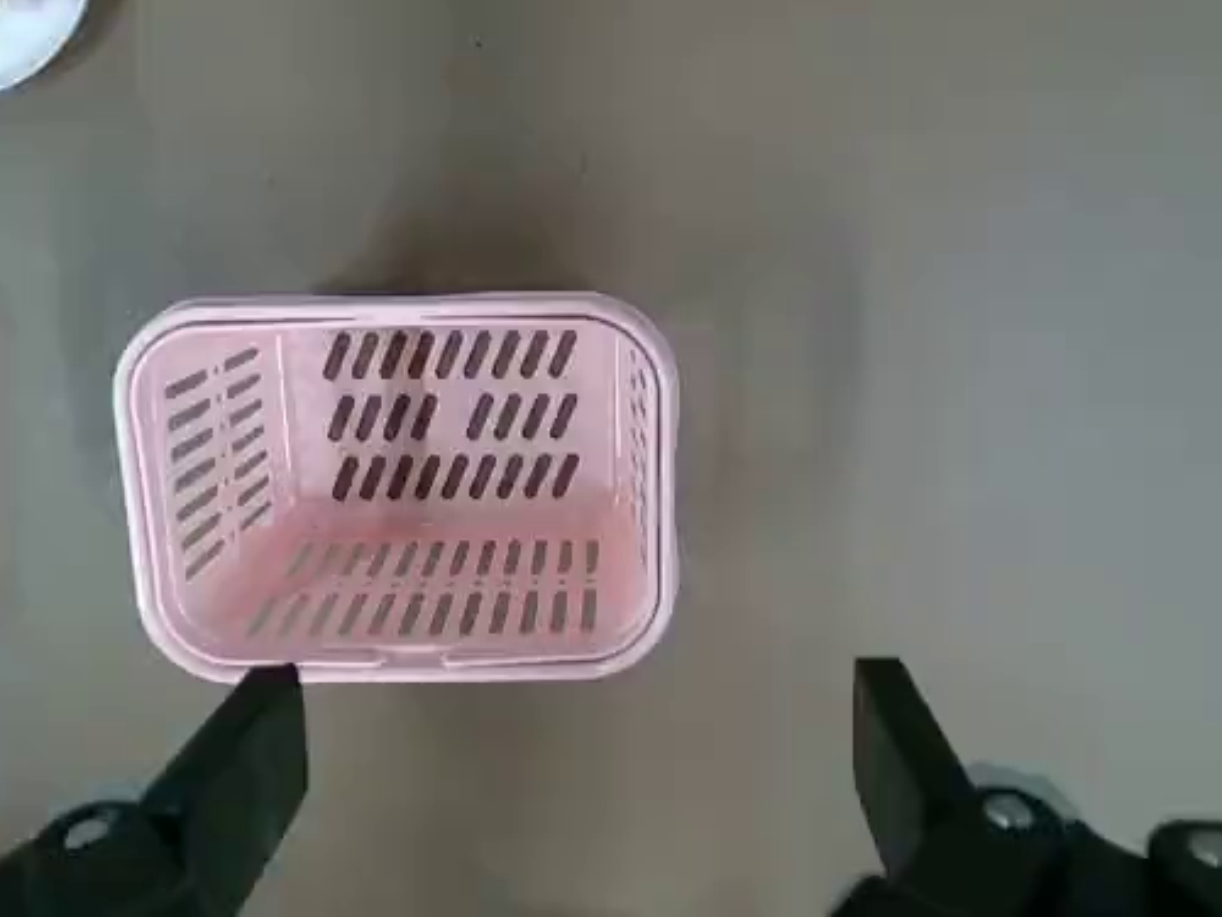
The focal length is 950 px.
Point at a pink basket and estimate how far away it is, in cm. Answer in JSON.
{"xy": [382, 490], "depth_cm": 62.5}
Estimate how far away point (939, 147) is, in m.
0.58
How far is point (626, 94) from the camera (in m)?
0.58
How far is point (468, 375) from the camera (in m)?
0.61
